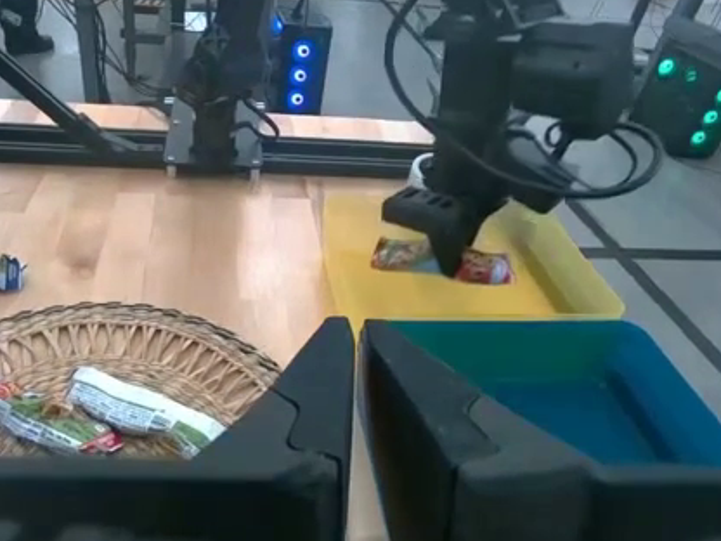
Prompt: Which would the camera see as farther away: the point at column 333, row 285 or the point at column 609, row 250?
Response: point at column 609, row 250

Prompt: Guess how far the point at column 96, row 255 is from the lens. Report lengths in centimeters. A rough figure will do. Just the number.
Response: 55

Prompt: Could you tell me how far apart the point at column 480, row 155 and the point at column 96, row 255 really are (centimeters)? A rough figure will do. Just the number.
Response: 39

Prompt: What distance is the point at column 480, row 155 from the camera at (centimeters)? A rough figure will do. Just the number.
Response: 46

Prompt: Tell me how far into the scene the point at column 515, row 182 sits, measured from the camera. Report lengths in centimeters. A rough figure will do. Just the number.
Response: 45

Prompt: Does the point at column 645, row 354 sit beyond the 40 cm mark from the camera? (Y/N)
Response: Y.

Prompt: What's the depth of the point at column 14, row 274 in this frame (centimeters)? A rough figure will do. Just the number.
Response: 48

